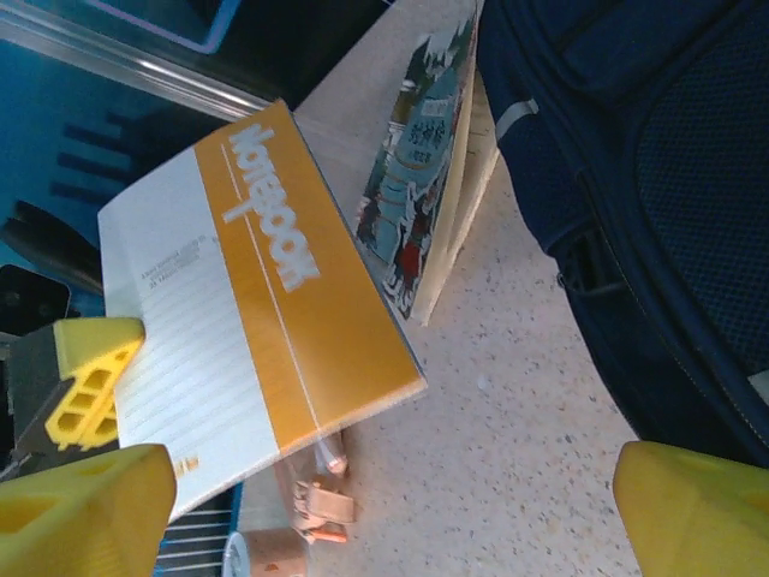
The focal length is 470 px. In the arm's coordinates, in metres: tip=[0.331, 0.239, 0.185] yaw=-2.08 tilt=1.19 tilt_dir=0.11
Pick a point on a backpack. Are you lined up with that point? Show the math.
Backpack: at (636, 180)
Spot straight below the gripper: (755, 474)
Offset right in the picture ≈ 0.022 m (measured in the arm's xy plane; from this camera angle, the point appears left of the landing spot)
Offset up in the picture ≈ 0.090 m
Picture right, in the arm's axes = (cos(yaw), sin(yaw)) = (cos(-2.08), sin(-2.08)) = (-0.487, -0.873)
Picture up, in the arm's axes = (-sin(yaw), cos(yaw)) = (0.873, -0.487)
Move = offset right × picture right + offset up × picture up = 0.022 × (-0.487, -0.873) + 0.090 × (0.873, -0.487) = (0.068, -0.063) m
Target = tip + move = (0.331, 0.239) + (0.068, -0.063) = (0.399, 0.176) m
Length of the move = √(0.068² + (-0.063)²) = 0.093 m
Lined up (within 0.02 m)? 0.093 ≥ 0.02, so no
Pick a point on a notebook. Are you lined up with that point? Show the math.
Notebook: at (251, 301)
Spot straight below the gripper: (755, 474)
Offset right in the picture ≈ -0.118 m
Offset up in the picture ≈ 0.076 m
Picture right, in the arm's axes = (cos(yaw), sin(yaw)) = (cos(-2.08), sin(-2.08)) = (-0.487, -0.873)
Picture up, in the arm's axes = (-sin(yaw), cos(yaw)) = (0.873, -0.487)
Move = offset right × picture right + offset up × picture up = -0.118 × (-0.487, -0.873) + 0.076 × (0.873, -0.487) = (0.124, 0.066) m
Target = tip + move = (0.331, 0.239) + (0.124, 0.066) = (0.455, 0.305) m
Length of the move = √(0.124² + 0.066²) = 0.140 m
Lined up (within 0.02 m)? 0.140 ≥ 0.02, so no
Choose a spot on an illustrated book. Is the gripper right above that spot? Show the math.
Illustrated book: at (427, 180)
Spot straight below the gripper: (755, 474)
Offset right in the picture ≈ -0.161 m
Offset up in the picture ≈ 0.227 m
Picture right, in the arm's axes = (cos(yaw), sin(yaw)) = (cos(-2.08), sin(-2.08)) = (-0.487, -0.873)
Picture up, in the arm's axes = (-sin(yaw), cos(yaw)) = (0.873, -0.487)
Move = offset right × picture right + offset up × picture up = -0.161 × (-0.487, -0.873) + 0.227 × (0.873, -0.487) = (0.277, 0.030) m
Target = tip + move = (0.331, 0.239) + (0.277, 0.030) = (0.608, 0.269) m
Length of the move = √(0.277² + 0.030²) = 0.279 m
Lined up (within 0.02 m)? 0.279 ≥ 0.02, so no
